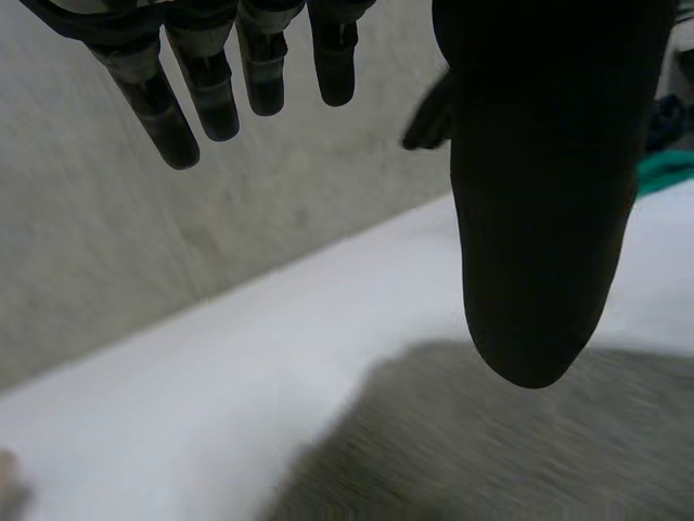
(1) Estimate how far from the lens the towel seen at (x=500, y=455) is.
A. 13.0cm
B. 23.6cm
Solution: B
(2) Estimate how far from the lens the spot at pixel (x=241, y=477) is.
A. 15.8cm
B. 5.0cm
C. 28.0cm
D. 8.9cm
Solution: C
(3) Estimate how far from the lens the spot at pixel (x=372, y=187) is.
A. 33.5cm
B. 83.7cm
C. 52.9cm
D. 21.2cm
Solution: B
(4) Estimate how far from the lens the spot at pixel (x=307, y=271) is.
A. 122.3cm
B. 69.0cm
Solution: B
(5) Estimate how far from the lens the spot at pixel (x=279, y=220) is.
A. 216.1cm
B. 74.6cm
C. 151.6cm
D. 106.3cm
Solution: B
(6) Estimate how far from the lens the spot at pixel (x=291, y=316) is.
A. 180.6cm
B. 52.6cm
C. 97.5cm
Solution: B
